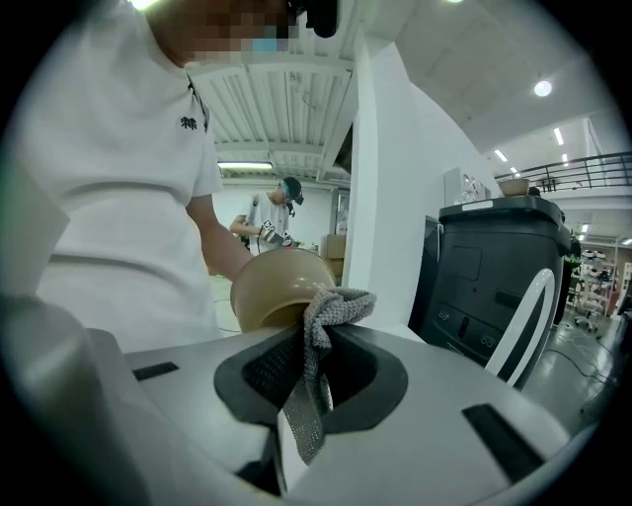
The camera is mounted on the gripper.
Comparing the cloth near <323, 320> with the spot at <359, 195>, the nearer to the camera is the cloth near <323, 320>.
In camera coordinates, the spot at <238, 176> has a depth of 322.3 cm.
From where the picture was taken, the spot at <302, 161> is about 297.0 cm away.
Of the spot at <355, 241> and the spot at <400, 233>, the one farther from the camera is the spot at <355, 241>.
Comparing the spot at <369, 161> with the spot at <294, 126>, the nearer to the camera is the spot at <369, 161>.
